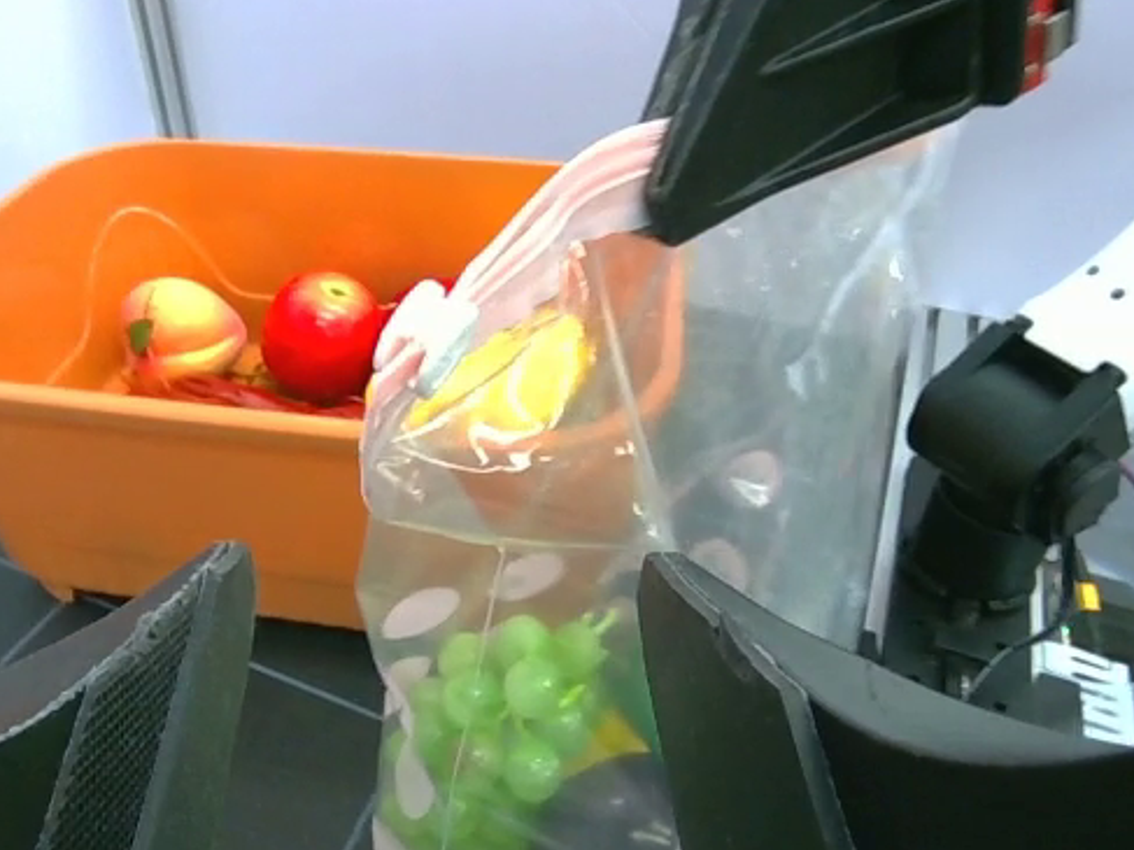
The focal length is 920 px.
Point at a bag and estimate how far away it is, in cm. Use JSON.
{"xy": [613, 399], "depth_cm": 20.2}
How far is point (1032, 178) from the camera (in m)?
0.655
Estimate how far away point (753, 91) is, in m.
0.181
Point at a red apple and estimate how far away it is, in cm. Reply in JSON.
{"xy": [322, 324], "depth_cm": 56.2}
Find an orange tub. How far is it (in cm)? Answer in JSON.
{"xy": [101, 487], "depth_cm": 41.4}
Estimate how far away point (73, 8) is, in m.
0.797
